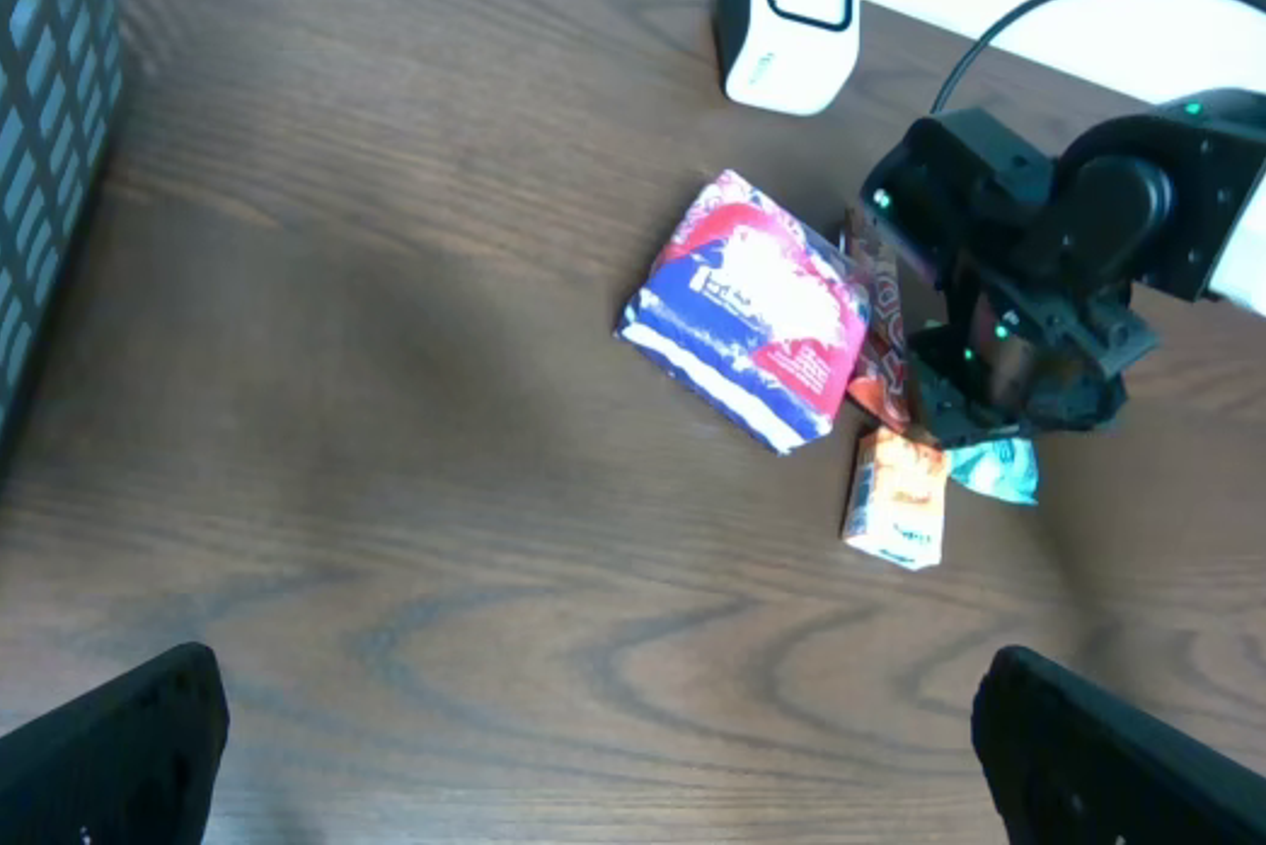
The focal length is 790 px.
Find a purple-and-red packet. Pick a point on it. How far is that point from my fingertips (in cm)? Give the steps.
Where the fingertips would meet: at (589, 688), depth: about 9.5 cm
Purple-and-red packet: at (746, 313), depth: about 46.1 cm
Forward = object depth - fingertip depth = 46.1 - 9.5 = 36.6 cm
Right of the fingertips: about 8.8 cm
Down from the fingertips: about -9.1 cm
Total distance = sqrt(forward^2 + right^2 + down^2) = sqrt(36.6^2 + 8.8^2 + (-9.1)^2) = 38.7 cm
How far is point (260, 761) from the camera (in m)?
0.339
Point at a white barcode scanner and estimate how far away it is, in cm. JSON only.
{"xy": [790, 13], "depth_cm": 52.4}
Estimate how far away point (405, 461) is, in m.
0.405
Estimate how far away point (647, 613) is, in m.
0.424
